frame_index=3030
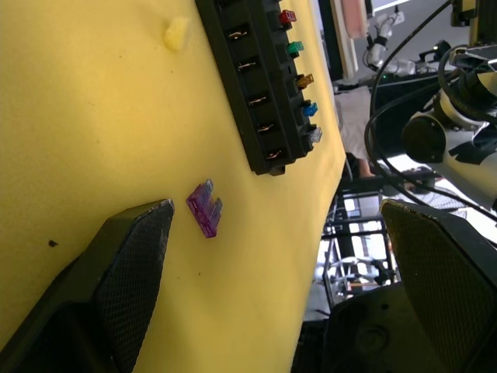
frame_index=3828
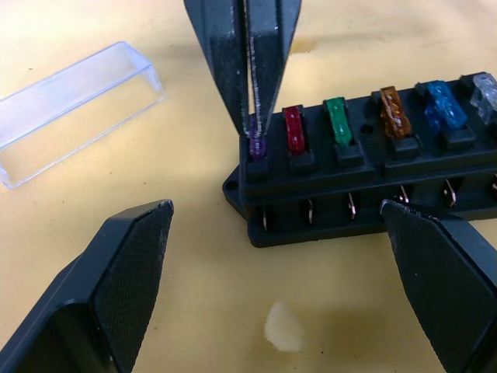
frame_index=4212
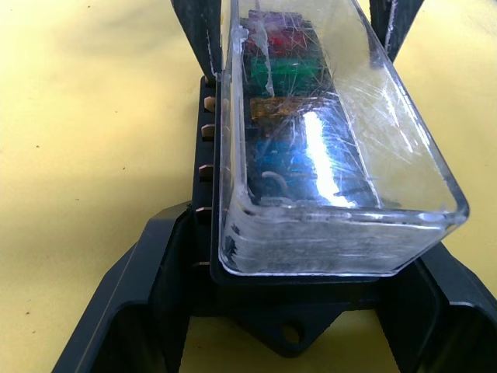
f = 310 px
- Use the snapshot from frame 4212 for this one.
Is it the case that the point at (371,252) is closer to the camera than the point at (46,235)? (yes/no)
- yes
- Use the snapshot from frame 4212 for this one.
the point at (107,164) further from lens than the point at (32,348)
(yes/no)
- yes
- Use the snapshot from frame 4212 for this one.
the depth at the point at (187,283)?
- approximately 7.3 centimeters
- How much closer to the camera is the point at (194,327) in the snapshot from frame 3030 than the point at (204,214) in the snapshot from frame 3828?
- 2.7 centimeters
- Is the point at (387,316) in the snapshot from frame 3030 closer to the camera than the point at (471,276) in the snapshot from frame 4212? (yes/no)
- no
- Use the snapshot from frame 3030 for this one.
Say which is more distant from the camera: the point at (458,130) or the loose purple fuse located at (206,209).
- the point at (458,130)
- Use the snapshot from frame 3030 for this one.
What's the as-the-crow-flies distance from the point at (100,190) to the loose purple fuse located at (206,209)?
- approximately 4.4 centimeters
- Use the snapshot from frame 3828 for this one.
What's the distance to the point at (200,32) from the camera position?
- approximately 8.3 centimeters
